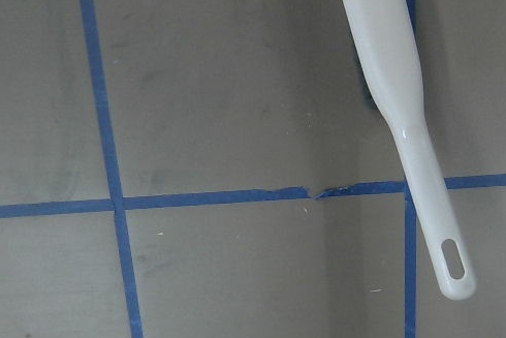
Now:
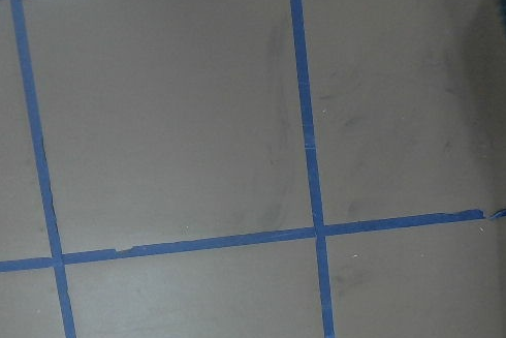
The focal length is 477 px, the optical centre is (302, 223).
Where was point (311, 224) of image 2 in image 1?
[107, 196]
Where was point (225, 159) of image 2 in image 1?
[0, 115]
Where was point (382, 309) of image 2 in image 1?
[194, 294]
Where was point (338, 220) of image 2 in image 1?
[139, 192]
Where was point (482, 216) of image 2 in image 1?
[307, 195]
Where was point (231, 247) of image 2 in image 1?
[15, 218]
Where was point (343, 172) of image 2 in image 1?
[143, 136]
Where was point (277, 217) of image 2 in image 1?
[66, 186]
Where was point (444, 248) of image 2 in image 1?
[263, 229]
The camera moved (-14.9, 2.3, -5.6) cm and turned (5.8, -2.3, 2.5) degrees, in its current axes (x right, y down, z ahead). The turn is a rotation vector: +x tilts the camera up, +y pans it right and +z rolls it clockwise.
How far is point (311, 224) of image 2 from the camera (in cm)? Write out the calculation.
Match in image 1: (107, 196)
Lens distortion: small
With the camera's turn undone = (107, 196) rotated by (-5.8, 2.3, -2.5) degrees = (129, 252)
Disparity in x = 129 - 311 = -182 px
Pixels from centre = 129 - 302 = -173 px
Depth = (focal length * move right - pixels from centre * move ahead) / disparity = (477 * (-14.9) - (-173) * (-5.6)) / (-182) = (-7107.3 - 968.8) / (-182) = -8076.1 / (-182) = 44.4 cm
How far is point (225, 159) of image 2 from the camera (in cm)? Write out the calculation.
Match in image 1: (0, 115)
Lens distortion: small
With the camera's turn undone = (0, 115) rotated by (-5.8, 2.3, -2.5) degrees = (27, 179)
Disparity in x = 27 - 225 = -198 px
Pixels from centre = 27 - 302 = -275 px
Depth = (focal length * move right - pixels from centre * move ahead) / disparity = (477 * (-14.9) - (-275) * (-5.6)) / (-198) = (-7107.3 - 1540) / (-198) = -8647.3 / (-198) = 43.7 cm
